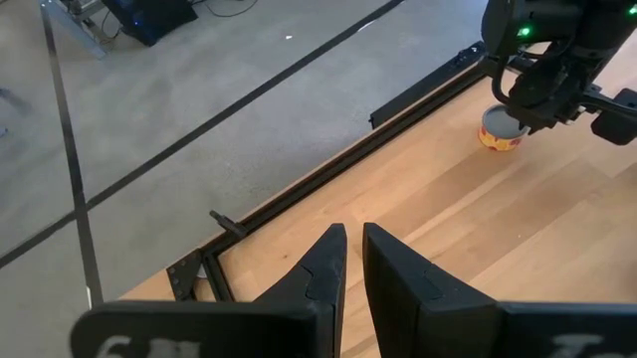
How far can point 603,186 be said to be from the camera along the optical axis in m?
0.429

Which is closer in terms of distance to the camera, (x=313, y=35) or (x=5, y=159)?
(x=313, y=35)

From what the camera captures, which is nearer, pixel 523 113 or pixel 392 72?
pixel 523 113

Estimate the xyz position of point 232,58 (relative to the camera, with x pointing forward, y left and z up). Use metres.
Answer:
(2.167, 0.601, 0.839)

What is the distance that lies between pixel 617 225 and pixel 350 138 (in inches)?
49.92

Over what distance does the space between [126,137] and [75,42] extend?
5.059ft

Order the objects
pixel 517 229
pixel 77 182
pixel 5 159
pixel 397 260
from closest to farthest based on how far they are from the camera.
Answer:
pixel 397 260 < pixel 517 229 < pixel 77 182 < pixel 5 159

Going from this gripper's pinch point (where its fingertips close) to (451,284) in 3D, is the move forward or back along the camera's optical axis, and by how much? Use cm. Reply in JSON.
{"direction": "back", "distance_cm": 4.5}

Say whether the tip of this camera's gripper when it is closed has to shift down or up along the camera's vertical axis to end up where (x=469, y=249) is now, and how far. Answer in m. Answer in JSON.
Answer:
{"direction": "down", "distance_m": 0.072}

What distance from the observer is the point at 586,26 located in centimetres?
30.9

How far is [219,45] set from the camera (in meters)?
2.275

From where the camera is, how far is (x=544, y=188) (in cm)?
44.7

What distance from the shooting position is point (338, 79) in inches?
72.31

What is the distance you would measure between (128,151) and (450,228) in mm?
2082

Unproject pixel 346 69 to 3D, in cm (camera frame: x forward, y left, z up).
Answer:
(186.0, -14.8, 65.5)

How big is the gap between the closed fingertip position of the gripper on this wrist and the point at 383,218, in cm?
38.8

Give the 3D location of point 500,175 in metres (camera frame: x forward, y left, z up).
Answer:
(0.471, -0.263, 0.010)

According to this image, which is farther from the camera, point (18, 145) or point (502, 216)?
point (18, 145)

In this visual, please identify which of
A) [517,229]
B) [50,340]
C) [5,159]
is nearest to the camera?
[517,229]

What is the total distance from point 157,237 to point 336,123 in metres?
1.088

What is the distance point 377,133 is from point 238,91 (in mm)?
1648

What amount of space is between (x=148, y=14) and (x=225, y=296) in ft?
8.633

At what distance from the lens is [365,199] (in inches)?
19.98

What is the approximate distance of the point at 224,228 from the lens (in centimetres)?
51.2

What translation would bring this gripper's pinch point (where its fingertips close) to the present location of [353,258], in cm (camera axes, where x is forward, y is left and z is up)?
(36.1, -3.7, -9.2)

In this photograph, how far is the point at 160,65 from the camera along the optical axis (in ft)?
7.699

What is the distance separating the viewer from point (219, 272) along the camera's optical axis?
1.635 feet
